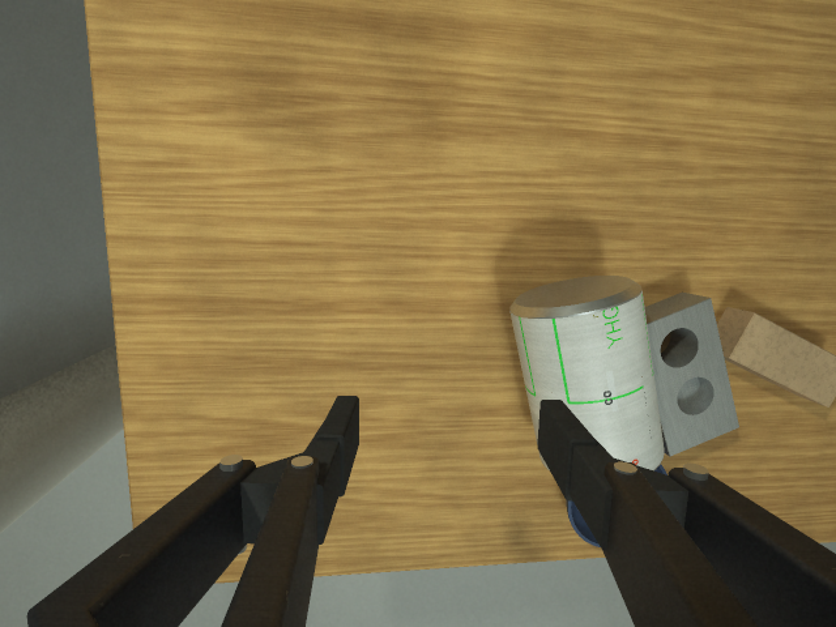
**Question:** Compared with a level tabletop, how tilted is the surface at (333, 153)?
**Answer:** roughly 0°

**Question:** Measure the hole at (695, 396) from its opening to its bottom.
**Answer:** roughly 1.3cm

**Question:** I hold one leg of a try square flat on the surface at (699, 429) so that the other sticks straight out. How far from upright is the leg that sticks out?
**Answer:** roughly 0°

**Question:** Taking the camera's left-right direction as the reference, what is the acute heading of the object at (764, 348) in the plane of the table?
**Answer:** roughly 25°

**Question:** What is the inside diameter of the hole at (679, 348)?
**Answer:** roughly 2.7cm

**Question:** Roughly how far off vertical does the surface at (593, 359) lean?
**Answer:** roughly 74°

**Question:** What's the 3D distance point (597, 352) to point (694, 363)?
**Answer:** roughly 10.8cm

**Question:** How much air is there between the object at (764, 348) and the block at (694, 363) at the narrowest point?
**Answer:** roughly 0.5cm

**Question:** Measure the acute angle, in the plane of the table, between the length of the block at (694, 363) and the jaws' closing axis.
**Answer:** roughly 69°

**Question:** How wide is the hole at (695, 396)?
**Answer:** roughly 2.7cm

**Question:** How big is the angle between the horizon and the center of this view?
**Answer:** roughly 77°

